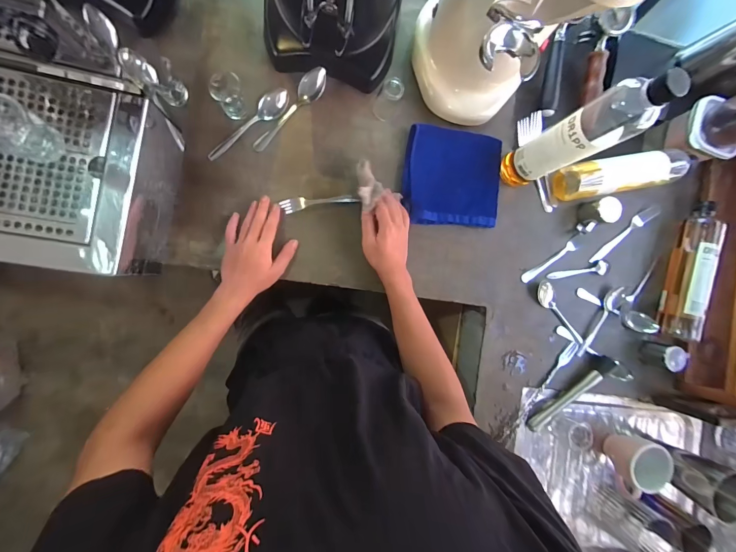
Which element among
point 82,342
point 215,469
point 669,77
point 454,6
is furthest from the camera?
point 82,342

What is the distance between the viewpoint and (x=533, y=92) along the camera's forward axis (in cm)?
58.9

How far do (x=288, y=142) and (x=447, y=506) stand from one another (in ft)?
1.758

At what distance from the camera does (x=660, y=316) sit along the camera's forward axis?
0.632m

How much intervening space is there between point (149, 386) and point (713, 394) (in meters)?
0.950

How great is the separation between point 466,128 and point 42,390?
1.810 metres

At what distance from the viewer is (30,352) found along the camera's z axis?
3.973 feet

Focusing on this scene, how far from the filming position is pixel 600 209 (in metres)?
0.579

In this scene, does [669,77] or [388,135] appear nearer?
[669,77]

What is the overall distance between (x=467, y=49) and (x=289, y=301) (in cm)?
90.4

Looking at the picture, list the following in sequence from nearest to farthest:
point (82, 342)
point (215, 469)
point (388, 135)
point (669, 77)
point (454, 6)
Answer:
point (215, 469), point (669, 77), point (454, 6), point (388, 135), point (82, 342)

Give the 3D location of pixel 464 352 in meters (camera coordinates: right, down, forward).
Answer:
(0.201, 0.160, 0.651)

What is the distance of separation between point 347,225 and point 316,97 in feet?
0.723

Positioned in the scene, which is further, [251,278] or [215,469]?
[251,278]

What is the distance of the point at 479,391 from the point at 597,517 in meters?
0.374

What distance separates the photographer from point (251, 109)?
52.3 centimetres

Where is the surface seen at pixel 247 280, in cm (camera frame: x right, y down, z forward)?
(-18.9, 0.7, 48.8)

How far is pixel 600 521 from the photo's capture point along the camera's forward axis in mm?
627

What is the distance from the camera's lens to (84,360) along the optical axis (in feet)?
4.197

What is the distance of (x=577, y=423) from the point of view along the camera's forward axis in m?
0.582

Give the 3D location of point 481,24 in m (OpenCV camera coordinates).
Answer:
(0.152, -0.338, 0.419)

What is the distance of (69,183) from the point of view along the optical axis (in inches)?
13.75

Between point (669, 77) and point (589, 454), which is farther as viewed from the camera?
point (589, 454)
